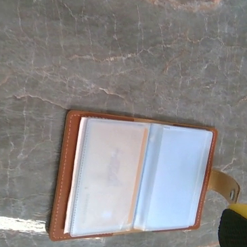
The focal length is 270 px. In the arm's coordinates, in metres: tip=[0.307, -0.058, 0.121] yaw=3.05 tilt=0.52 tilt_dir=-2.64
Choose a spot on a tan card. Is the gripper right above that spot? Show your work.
Tan card: pixel (107, 178)
Where the gripper would land: (25, 142)
Error right in the picture ≈ 0.061 m
Error up in the picture ≈ -0.035 m
Picture right, in the arm's axes = (cos(yaw), sin(yaw)) = (cos(3.05), sin(3.05)) = (-0.996, 0.091)
Picture up, in the arm's axes = (-sin(yaw), cos(yaw)) = (-0.091, -0.996)
Move = error right × picture right + error up × picture up = 0.061 × (-0.996, 0.091) + (-0.035) × (-0.091, -0.996) = (-0.058, 0.040) m
New position = tip + move = (0.307, -0.058) + (-0.058, 0.040) = (0.249, -0.018) m
Distance to move = √((-0.058)² + 0.040²) = 0.070 m
Lined up (within 0.02 m)? 0.070 ≥ 0.02, so no
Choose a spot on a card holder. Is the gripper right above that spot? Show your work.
Card holder: pixel (134, 178)
Where the gripper would land: (25, 142)
Error right in the picture ≈ 0.087 m
Error up in the picture ≈ -0.039 m
Picture right, in the arm's axes = (cos(yaw), sin(yaw)) = (cos(3.05), sin(3.05)) = (-0.996, 0.091)
Picture up, in the arm's axes = (-sin(yaw), cos(yaw)) = (-0.091, -0.996)
Move = error right × picture right + error up × picture up = 0.087 × (-0.996, 0.091) + (-0.039) × (-0.091, -0.996) = (-0.083, 0.047) m
New position = tip + move = (0.307, -0.058) + (-0.083, 0.047) = (0.224, -0.011) m
Distance to move = √((-0.083)² + 0.047²) = 0.095 m
Lined up (within 0.02 m)? 0.095 ≥ 0.02, so no
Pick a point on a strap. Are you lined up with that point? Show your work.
Strap: pixel (225, 185)
Where the gripper would land: (25, 142)
Error right in the picture ≈ 0.186 m
Error up in the picture ≈ -0.061 m
Picture right, in the arm's axes = (cos(yaw), sin(yaw)) = (cos(3.05), sin(3.05)) = (-0.996, 0.091)
Picture up, in the arm's axes = (-sin(yaw), cos(yaw)) = (-0.091, -0.996)
Move = error right × picture right + error up × picture up = 0.186 × (-0.996, 0.091) + (-0.061) × (-0.091, -0.996) = (-0.180, 0.078) m
New position = tip + move = (0.307, -0.058) + (-0.180, 0.078) = (0.127, 0.020) m
Distance to move = √((-0.180)² + 0.078²) = 0.196 m
Lined up (within 0.02 m)? 0.196 ≥ 0.02, so no
